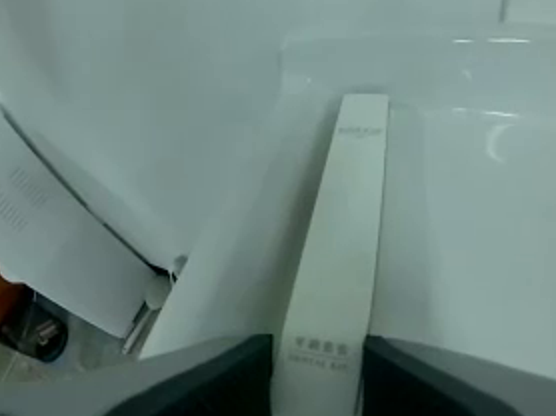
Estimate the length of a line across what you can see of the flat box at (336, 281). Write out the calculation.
Actual span ~ 3.2 cm
Opposite edges: (297, 275), (373, 288)
Span in the image = sqrt((373 - 297)**2 + (288 - 275)**2) = 77 px
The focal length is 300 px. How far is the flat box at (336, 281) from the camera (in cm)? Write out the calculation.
Distance from the camera = focal length * actual span / span in the image = 300 * 3.2 / 77 = 12.5 cm
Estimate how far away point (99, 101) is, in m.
0.363
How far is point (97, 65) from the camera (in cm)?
30.8
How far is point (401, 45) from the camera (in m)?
0.186
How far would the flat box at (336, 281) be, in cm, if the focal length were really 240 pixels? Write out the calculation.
Distance from the camera = focal length * actual span / span in the image = 240 * 3.2 / 77 = 10.0 cm
